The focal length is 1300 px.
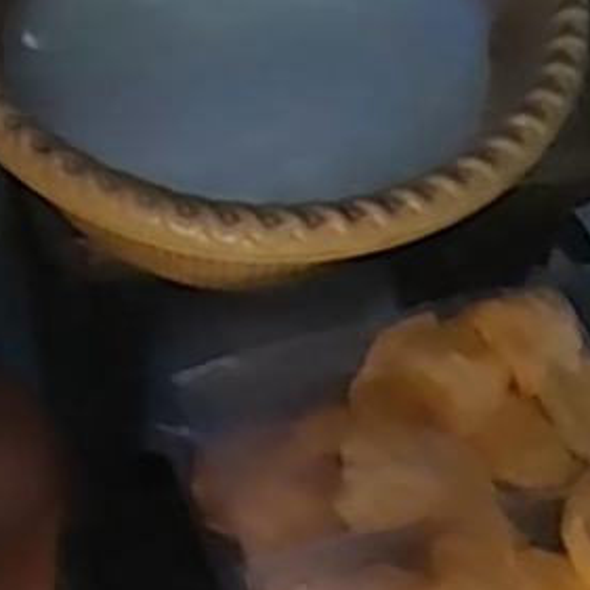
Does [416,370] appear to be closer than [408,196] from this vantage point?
No

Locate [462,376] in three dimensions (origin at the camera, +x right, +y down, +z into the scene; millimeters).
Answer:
(66, 32, 528)

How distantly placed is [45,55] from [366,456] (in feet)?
0.751

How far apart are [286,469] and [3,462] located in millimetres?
112

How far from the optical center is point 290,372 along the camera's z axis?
0.528 metres

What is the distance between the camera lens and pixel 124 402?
751 millimetres

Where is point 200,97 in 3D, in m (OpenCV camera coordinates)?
(-0.041, -0.087, 0.566)

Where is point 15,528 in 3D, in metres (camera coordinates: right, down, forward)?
(-0.107, 0.090, 0.496)

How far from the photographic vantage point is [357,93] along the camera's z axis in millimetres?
569

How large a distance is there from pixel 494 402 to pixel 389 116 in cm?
13.2

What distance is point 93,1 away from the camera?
58.5 cm

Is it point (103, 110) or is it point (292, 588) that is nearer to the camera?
point (292, 588)

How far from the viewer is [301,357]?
0.526 meters

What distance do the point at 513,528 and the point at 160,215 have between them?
0.603 ft

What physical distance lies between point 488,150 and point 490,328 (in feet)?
0.270

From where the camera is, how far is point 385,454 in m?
0.514

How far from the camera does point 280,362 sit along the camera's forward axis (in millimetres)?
525

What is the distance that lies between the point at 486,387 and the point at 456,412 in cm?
1.7

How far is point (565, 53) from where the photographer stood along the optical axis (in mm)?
513

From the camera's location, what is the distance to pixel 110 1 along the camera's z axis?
0.588m
